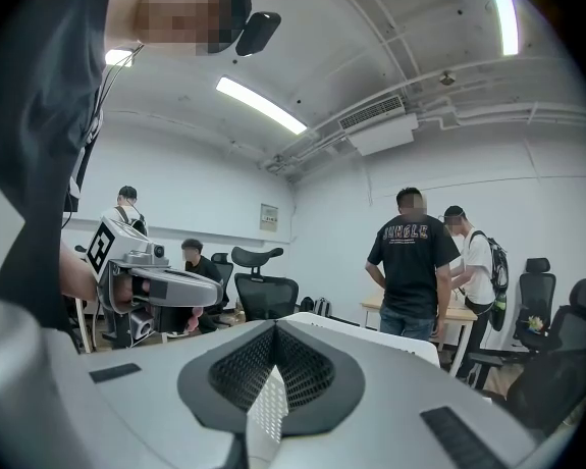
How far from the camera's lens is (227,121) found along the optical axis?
2.20 m

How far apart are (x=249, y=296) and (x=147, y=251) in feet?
3.35

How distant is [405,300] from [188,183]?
10.142ft

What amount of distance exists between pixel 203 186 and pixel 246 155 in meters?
1.14

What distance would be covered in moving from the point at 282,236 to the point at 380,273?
2.68 metres

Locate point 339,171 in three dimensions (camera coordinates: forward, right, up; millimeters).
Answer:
(3026, 970, 1283)

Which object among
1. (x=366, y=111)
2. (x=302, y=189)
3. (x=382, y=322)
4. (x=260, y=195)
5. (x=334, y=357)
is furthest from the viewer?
(x=302, y=189)

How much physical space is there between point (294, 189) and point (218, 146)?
6.709 feet

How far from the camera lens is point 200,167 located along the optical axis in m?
2.34

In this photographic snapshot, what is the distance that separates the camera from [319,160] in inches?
128.55

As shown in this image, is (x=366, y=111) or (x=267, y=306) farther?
(x=366, y=111)

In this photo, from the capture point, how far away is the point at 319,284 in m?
3.03

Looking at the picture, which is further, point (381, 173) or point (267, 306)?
point (381, 173)

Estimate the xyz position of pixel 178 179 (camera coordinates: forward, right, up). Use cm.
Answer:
(209.1, -185.9, 93.5)

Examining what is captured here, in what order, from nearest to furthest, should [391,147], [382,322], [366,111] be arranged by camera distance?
1. [382,322]
2. [366,111]
3. [391,147]

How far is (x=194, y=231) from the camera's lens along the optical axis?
2290mm

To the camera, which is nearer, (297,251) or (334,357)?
(334,357)

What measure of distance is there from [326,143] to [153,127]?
10.025ft

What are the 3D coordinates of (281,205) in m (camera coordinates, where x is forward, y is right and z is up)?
(3.599, -0.259, 0.686)

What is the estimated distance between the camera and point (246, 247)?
296.3cm

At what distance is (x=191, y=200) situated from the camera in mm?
2233

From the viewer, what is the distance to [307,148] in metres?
2.81

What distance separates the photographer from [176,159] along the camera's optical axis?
6.731ft
